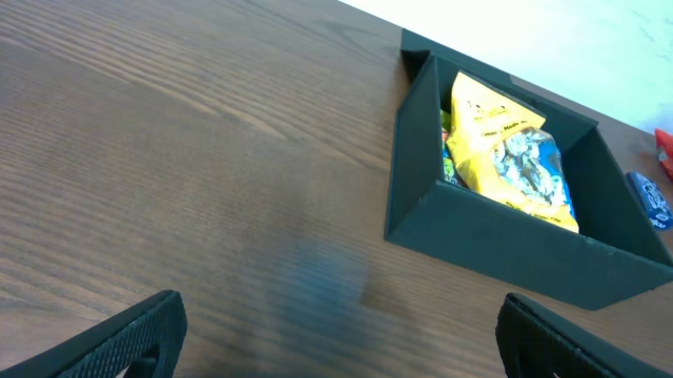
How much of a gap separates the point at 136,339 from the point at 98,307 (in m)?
0.138

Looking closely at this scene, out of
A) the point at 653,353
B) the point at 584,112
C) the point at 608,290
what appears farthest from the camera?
the point at 584,112

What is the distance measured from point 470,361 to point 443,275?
0.206ft

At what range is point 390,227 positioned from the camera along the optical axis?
10.65 inches

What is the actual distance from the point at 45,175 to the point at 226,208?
112 millimetres

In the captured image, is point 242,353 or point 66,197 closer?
point 242,353

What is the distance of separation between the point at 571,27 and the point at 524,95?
0.320m

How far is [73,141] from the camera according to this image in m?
0.234

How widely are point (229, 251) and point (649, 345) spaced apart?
0.363 metres

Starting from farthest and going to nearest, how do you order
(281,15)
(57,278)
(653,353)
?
1. (281,15)
2. (653,353)
3. (57,278)

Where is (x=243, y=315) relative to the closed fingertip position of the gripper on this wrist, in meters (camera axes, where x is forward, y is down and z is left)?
(0.107, 0.041, 0.056)

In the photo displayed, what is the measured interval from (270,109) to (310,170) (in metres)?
0.078

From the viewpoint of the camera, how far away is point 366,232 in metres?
0.270

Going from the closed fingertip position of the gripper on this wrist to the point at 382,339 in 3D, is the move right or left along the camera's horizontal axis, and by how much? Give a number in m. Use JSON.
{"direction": "right", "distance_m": 0.029}

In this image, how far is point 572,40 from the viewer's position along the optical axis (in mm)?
558

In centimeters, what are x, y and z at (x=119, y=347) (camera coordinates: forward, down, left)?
(6.9, 3.2, 4.5)

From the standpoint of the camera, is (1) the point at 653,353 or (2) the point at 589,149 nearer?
(1) the point at 653,353

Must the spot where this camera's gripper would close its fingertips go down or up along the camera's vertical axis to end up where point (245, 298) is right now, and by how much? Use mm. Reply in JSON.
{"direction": "down", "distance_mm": 33}

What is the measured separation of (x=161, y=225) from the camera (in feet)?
0.717

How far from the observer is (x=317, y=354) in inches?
7.95

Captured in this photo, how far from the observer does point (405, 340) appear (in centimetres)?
22.5

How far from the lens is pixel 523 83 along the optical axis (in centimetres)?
59.0

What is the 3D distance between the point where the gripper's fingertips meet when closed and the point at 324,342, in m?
0.127

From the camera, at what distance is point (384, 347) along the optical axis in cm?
21.8

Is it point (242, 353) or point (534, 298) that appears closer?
point (242, 353)

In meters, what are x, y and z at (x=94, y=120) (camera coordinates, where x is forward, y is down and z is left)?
(0.250, -0.052, 0.181)

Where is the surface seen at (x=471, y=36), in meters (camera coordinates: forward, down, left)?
(0.568, -0.258, -0.222)
